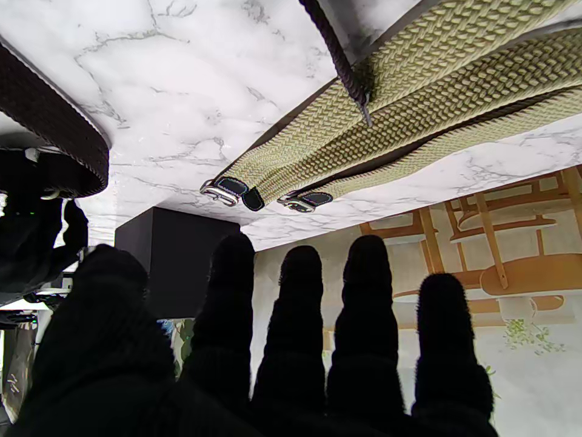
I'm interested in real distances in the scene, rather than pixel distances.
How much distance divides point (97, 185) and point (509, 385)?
613mm

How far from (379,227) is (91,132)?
1.870 feet

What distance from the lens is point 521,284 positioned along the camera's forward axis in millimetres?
533

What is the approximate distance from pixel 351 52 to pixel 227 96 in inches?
3.39

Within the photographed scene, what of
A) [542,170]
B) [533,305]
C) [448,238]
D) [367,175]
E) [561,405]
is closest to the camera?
[367,175]

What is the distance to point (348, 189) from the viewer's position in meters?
0.38

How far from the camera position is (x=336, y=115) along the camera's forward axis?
0.23m

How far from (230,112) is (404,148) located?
0.526ft

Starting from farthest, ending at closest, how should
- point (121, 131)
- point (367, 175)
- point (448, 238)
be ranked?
1. point (448, 238)
2. point (367, 175)
3. point (121, 131)

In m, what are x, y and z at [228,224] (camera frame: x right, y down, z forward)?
(-0.098, 0.010, 0.518)

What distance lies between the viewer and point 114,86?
0.704 ft

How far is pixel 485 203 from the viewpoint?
0.60 metres

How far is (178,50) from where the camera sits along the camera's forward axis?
0.622 feet

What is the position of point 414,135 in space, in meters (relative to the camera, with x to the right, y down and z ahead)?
(0.088, -0.059, 0.241)

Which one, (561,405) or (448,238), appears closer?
(561,405)

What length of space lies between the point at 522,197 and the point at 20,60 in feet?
2.20

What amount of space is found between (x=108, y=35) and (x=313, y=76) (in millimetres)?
118

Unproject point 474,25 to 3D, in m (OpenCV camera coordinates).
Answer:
(0.086, -0.090, 0.159)

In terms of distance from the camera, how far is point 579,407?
444 millimetres

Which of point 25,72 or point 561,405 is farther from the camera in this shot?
point 561,405

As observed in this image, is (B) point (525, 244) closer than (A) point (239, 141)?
No

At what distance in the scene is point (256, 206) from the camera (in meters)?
0.38

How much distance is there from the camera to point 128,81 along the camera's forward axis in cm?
21.1
